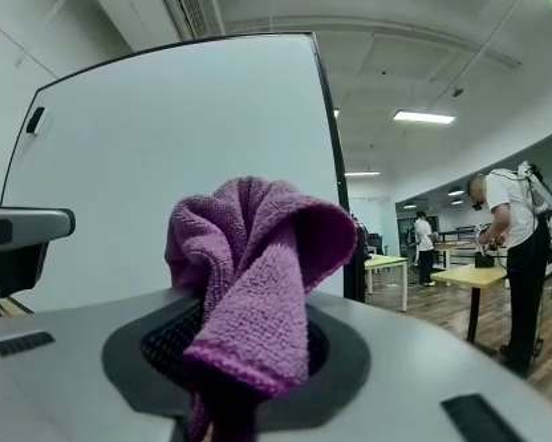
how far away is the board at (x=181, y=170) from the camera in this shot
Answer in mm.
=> That's 411 mm.
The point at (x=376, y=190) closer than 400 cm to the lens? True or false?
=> false
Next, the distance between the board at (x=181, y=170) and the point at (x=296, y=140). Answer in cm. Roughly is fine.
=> About 27 cm.
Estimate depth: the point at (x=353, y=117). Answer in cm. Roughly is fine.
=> Close to 393 cm.
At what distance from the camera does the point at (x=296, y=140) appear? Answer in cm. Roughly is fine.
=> Estimated at 43 cm.
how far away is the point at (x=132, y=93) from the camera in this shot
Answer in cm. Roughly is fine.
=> Looks like 41 cm.
